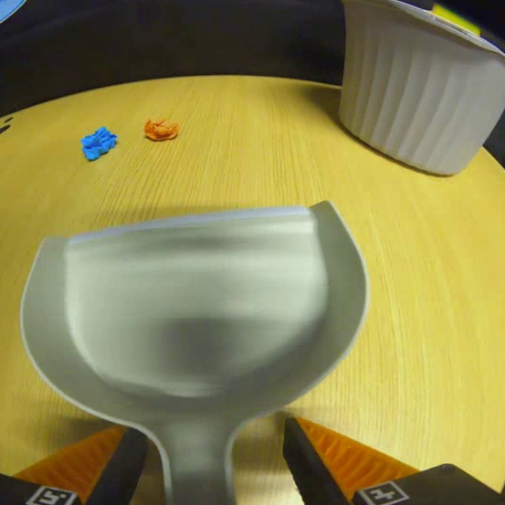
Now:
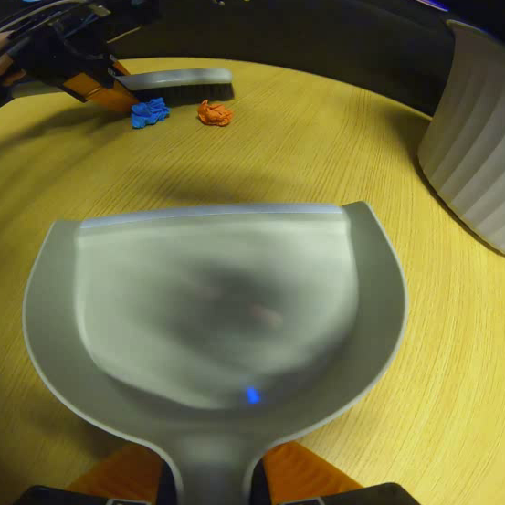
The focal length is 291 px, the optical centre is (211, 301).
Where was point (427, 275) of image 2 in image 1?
[394, 208]
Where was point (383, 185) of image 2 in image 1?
[326, 152]
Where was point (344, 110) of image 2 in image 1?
[265, 100]
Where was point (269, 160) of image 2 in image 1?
[227, 156]
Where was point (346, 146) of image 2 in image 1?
[281, 130]
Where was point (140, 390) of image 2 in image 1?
[224, 366]
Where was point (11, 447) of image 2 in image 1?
hidden
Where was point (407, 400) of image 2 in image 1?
[431, 301]
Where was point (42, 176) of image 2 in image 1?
[19, 221]
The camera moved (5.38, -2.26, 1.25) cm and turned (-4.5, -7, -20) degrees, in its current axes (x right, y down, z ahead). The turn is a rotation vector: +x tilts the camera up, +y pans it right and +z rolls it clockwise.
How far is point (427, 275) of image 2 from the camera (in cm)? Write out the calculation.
Same point in image 1: (394, 208)
Lens distortion: too large to triangulate
Estimated depth ≈ 17.4 cm
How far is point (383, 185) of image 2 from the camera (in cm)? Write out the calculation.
Same point in image 1: (326, 152)
Lens distortion: too large to triangulate
Estimated depth ≈ 21.2 cm
